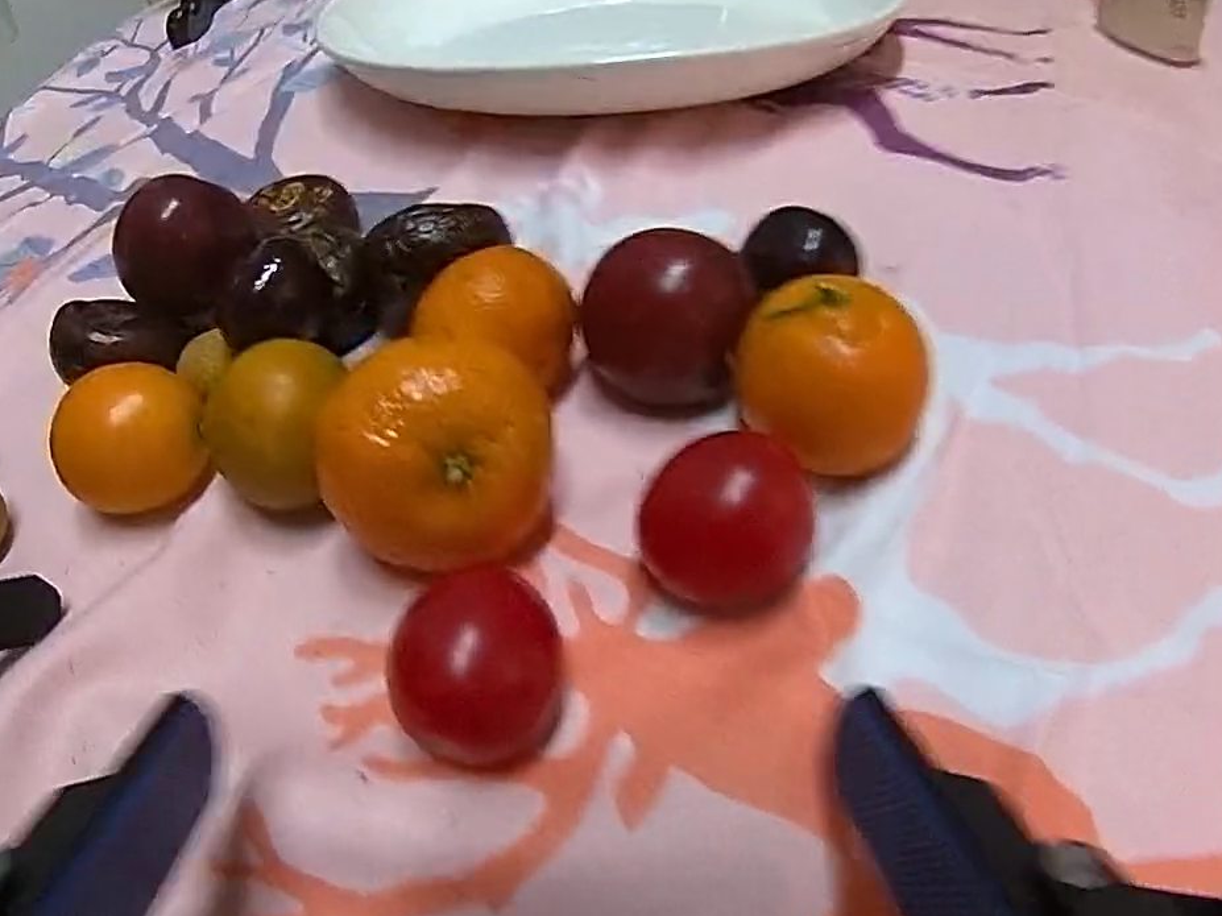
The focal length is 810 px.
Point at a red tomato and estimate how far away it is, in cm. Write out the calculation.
Location: (473, 666)
Opposite edges: (475, 568), (475, 769)
Span in pixels = 769 - 568 = 201 px
True span ≈ 3.3 cm
Distance = focal length * true span / span in pixels = 810 * 3.3 / 201 = 13.3 cm
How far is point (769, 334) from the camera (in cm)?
14.9
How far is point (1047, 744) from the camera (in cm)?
11.5
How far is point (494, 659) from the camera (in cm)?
12.2
